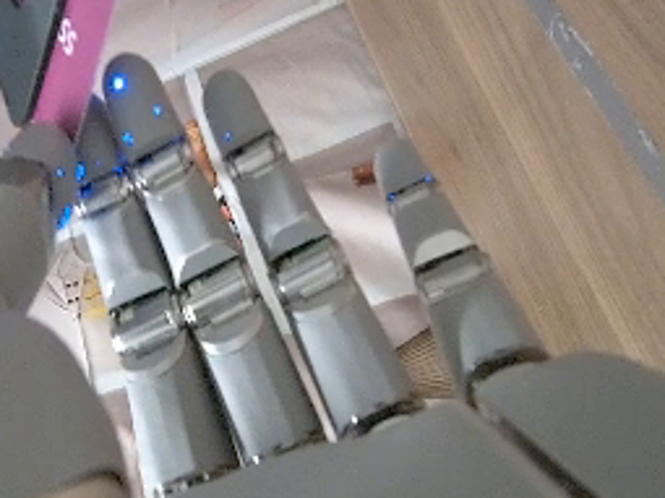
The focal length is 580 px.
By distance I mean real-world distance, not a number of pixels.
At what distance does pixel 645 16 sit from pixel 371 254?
0.33m

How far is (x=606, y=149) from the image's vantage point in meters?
0.35

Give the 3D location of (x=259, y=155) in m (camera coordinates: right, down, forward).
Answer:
(-0.018, -0.020, 0.134)

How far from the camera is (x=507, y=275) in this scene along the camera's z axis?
0.51 metres

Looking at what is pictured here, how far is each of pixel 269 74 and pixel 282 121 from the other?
2.75 inches

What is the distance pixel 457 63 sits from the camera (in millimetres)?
490

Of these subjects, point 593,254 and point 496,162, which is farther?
point 496,162

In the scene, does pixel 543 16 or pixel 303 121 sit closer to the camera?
pixel 543 16

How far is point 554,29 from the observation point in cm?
36.3

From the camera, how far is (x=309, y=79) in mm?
713

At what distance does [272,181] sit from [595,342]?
1.093 ft

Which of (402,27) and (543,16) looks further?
(402,27)

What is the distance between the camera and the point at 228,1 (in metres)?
0.78

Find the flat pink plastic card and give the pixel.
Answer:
(71, 1)

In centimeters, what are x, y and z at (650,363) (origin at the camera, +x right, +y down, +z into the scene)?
(16.8, 6.0, 35.9)

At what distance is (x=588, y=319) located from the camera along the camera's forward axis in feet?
1.34

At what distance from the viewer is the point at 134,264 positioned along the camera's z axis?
120mm

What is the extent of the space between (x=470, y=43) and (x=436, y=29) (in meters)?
0.06
